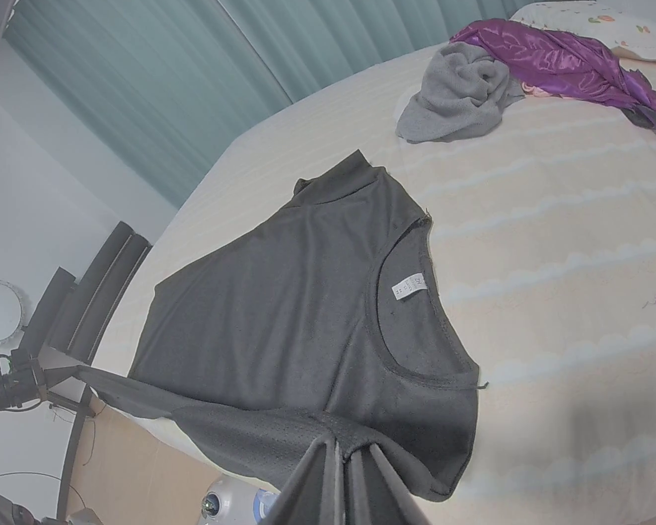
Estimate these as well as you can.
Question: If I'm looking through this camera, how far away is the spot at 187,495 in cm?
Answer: 62.9

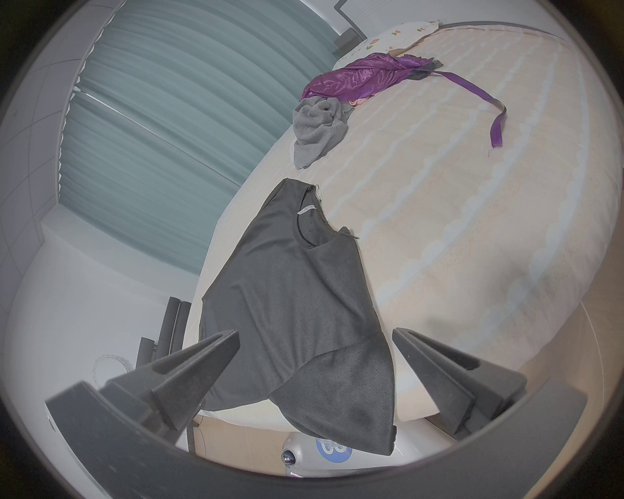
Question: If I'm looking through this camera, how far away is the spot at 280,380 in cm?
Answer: 17.9

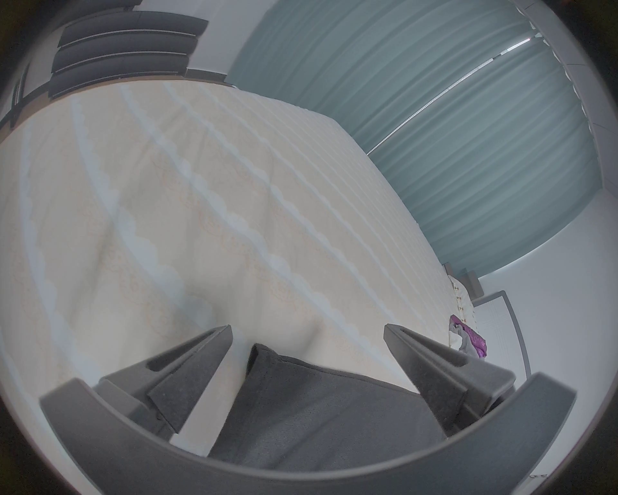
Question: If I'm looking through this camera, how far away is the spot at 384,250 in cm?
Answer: 34.3

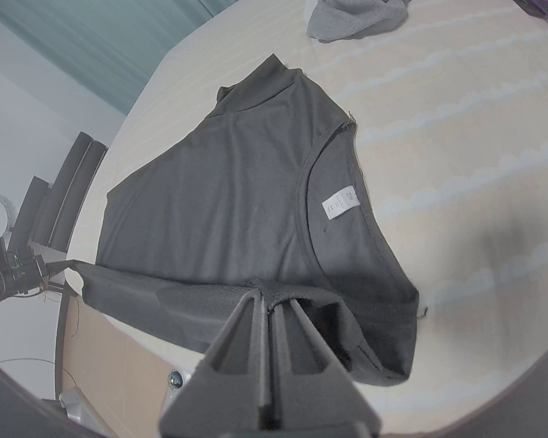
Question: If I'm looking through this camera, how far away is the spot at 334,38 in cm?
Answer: 25.2

